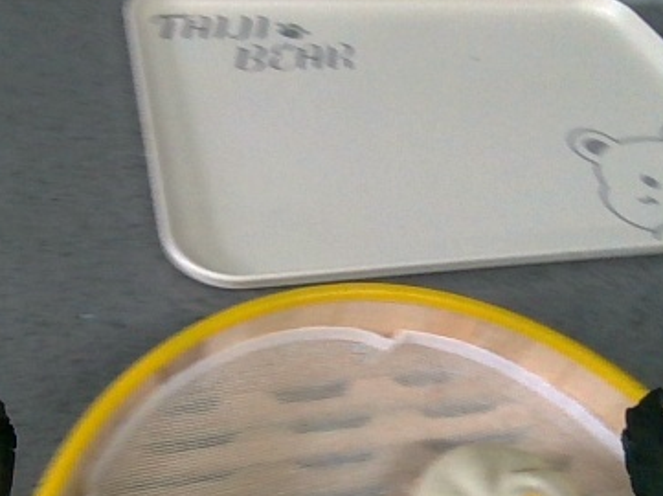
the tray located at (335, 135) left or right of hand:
Right.
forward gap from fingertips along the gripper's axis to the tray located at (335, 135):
0.347 meters.
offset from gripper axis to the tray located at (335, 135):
0.044 meters right / 0.078 meters down.
